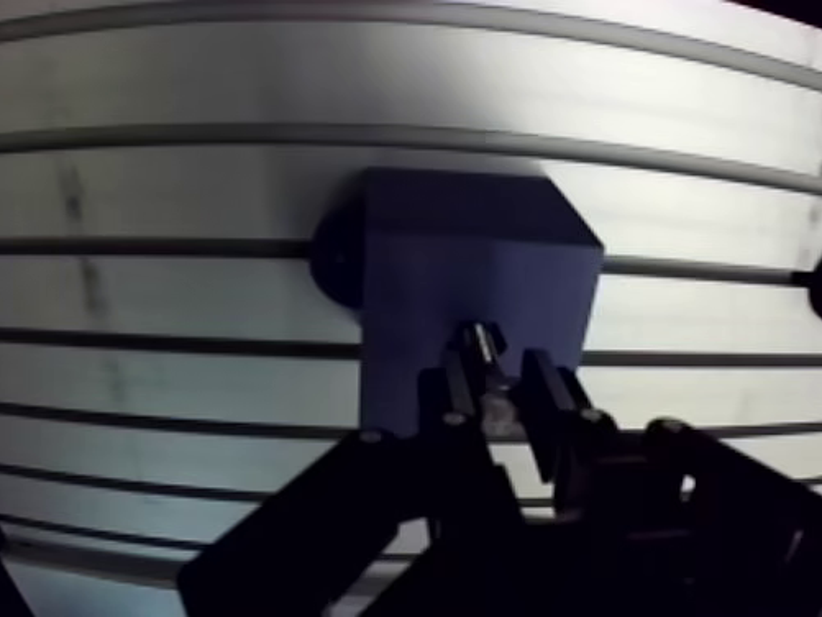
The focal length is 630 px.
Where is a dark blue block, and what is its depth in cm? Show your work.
Location: (481, 243)
Edge pixels: (365, 302), (591, 305)
Size in the image = sqrt((591 - 365)**2 + (305 - 302)**2) = 226 px
Physical size ~ 7.2 cm
Depth = focal length * physical size / size in the image = 630 * 7.2 / 226 = 20.1 cm
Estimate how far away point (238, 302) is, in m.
0.276
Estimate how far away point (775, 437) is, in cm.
32.4
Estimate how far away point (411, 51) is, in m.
0.222
